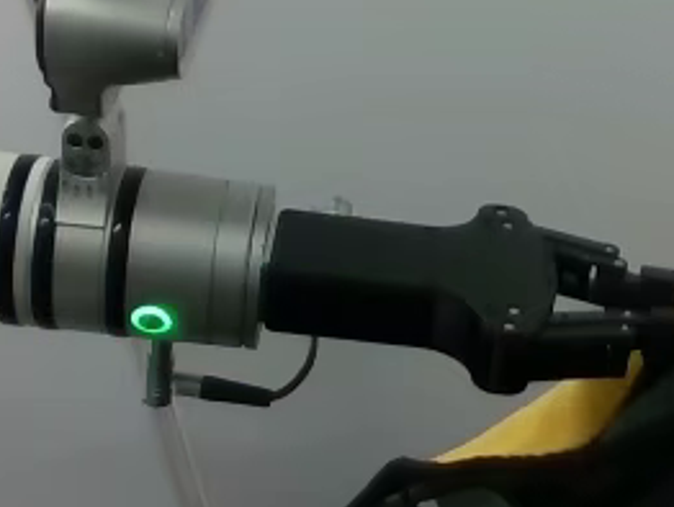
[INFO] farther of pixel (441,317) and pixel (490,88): pixel (490,88)
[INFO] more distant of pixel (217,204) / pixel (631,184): pixel (631,184)
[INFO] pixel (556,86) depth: 72.4 cm
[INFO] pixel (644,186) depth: 73.0 cm
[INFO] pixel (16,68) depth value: 68.5 cm
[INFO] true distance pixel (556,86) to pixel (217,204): 26.2 cm
